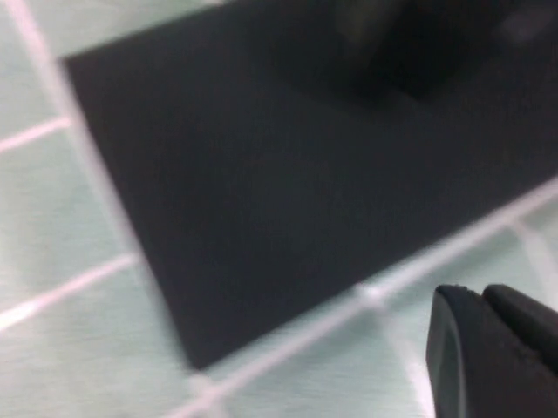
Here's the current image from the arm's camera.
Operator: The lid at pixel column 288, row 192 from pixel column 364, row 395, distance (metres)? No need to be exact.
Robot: 0.05 m.
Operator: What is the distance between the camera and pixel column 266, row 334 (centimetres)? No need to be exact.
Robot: 13 cm.
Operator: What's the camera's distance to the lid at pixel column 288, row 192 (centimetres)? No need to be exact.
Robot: 14 cm.
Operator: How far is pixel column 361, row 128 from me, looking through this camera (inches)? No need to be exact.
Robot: 6 in.
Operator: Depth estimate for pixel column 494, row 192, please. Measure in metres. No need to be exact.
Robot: 0.15 m.
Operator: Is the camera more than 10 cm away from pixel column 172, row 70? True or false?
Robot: True.
